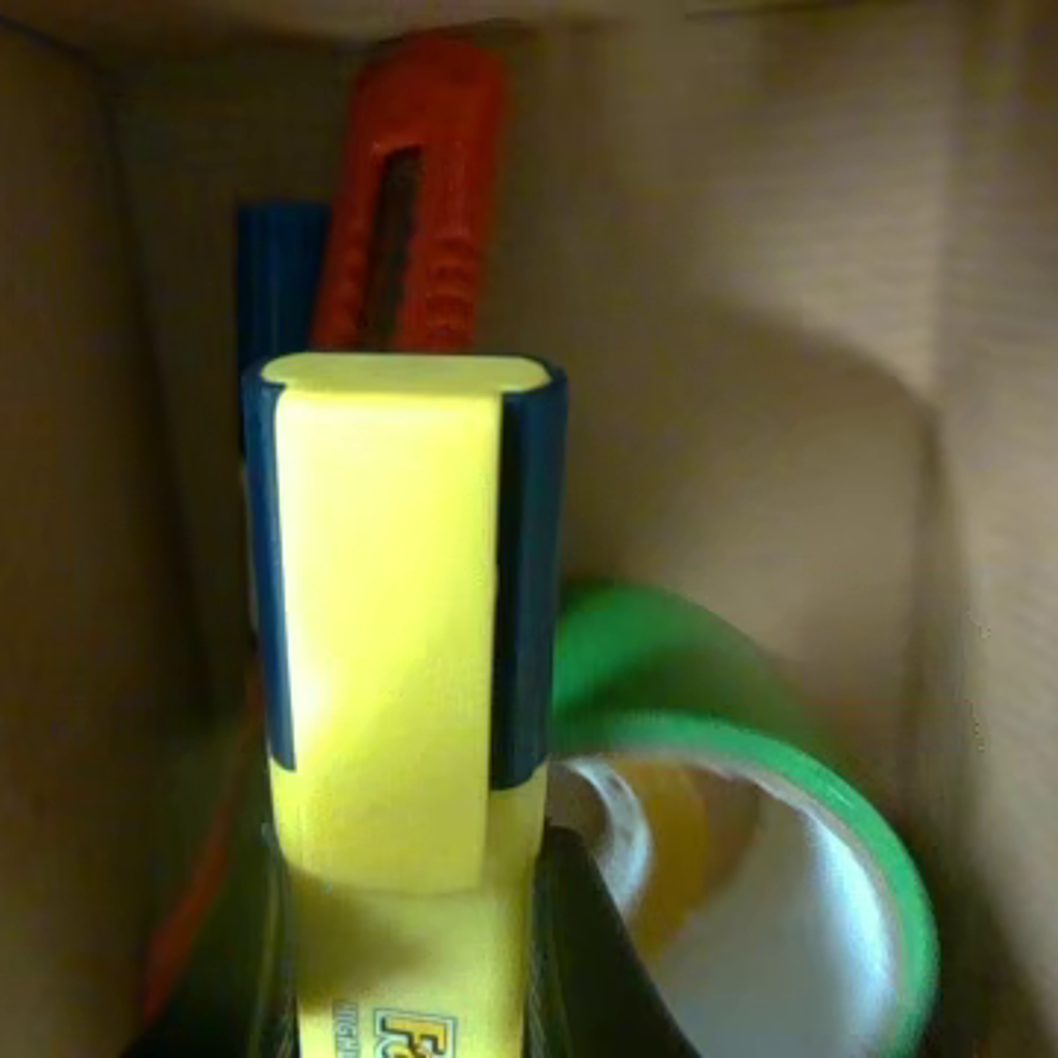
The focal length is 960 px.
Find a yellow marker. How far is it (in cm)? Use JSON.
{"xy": [404, 442], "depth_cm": 6.9}
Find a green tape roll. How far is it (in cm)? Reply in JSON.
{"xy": [671, 692], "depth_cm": 13.0}
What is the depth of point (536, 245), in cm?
15.3
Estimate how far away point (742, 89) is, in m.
0.15
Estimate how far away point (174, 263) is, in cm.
15.2
